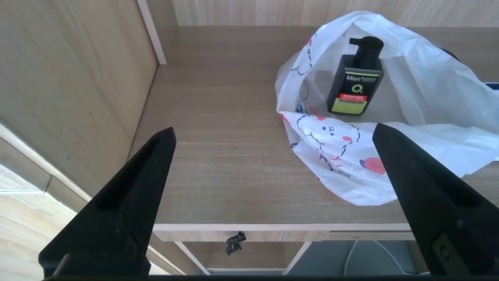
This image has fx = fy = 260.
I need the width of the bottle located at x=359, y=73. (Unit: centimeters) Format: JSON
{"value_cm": 6.5}
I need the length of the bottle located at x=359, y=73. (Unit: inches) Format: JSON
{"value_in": 5.1}
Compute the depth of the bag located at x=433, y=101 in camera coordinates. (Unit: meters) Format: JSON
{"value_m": 0.411}
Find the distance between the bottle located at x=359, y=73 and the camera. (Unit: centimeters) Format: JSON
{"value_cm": 37.5}
